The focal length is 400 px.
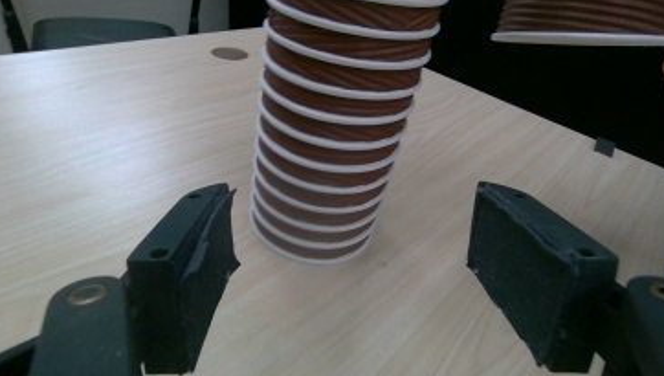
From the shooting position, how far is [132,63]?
45.1 cm

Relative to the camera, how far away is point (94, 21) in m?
1.16

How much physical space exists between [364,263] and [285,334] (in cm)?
7.5

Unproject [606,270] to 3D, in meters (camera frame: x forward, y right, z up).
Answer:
(0.068, 0.045, -0.014)

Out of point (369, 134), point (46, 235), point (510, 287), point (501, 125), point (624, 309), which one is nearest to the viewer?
point (624, 309)

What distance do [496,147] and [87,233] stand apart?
1.285 feet

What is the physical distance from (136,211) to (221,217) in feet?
0.66

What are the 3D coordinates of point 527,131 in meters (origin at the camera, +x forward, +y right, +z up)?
(0.491, 0.236, 0.069)

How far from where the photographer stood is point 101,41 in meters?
1.06

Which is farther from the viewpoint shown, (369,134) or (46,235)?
(46,235)

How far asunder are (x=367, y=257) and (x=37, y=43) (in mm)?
1130

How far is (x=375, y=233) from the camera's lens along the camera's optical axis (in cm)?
28.7

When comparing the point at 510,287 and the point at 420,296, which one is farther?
the point at 420,296

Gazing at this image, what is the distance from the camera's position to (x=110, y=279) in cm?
6.7

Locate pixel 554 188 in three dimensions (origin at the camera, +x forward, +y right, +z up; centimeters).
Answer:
(38.9, 21.3, 0.0)

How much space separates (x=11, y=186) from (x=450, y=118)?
1.411 ft

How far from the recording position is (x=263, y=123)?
0.23 metres

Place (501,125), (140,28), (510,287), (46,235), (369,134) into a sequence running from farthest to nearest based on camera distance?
(140,28)
(501,125)
(46,235)
(369,134)
(510,287)

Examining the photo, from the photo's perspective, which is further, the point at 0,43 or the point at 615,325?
the point at 0,43

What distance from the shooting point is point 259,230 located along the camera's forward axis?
0.26 metres

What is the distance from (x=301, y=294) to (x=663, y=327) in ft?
0.62

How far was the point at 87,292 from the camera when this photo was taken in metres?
0.07

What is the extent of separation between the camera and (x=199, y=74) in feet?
1.50
